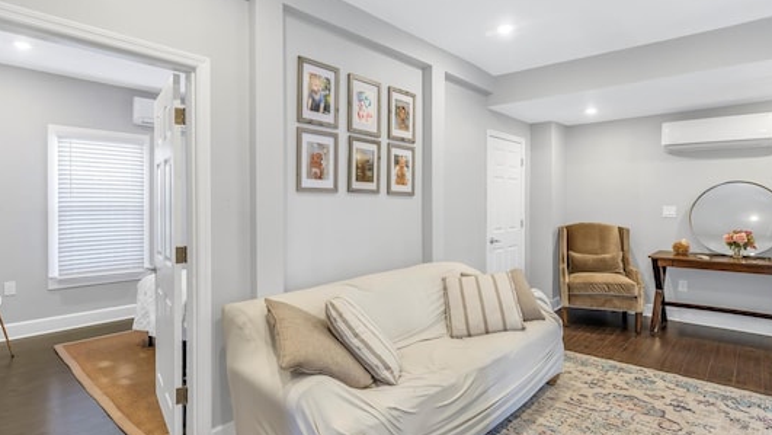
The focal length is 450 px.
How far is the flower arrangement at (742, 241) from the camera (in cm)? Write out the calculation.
Edges: (724, 243), (756, 243)
Actual span ≈ 30.3 cm
Span in the image = 756 - 724 = 32 px
Depth = focal length * actual span / span in the image = 450 * 30.3 / 32 = 426.1 cm
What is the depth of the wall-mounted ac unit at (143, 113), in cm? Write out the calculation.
Edges: (143, 97), (143, 126)
Actual span ≈ 31.9 cm
Span in the image = 126 - 97 = 29 px
Depth = focal length * actual span / span in the image = 450 * 31.9 / 29 = 495.0 cm
